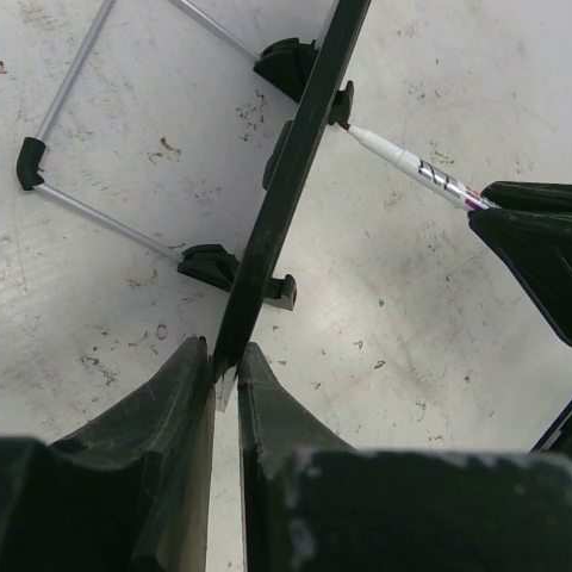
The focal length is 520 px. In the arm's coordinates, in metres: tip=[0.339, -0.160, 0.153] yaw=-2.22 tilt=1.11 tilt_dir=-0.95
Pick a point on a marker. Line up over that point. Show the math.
Marker: at (435, 179)
Going straight down, the gripper lands at: (97, 356)
Offset right in the picture ≈ 0.132 m
Offset up in the picture ≈ 0.088 m
Picture right, in the arm's axes = (cos(yaw), sin(yaw)) = (cos(-2.22), sin(-2.22)) = (-0.605, -0.797)
Picture up, in the arm's axes = (-sin(yaw), cos(yaw)) = (0.797, -0.605)
Move = offset right * picture right + offset up * picture up = 0.132 * (-0.605, -0.797) + 0.088 * (0.797, -0.605) = (-0.010, -0.158) m
Target = tip + move = (0.339, -0.160) + (-0.010, -0.158) = (0.329, -0.318) m
Length of the move = sqrt((-0.010)^2 + (-0.158)^2) = 0.158 m
Lined up before moving (within 0.02 m)? 0.158 >= 0.02, so no
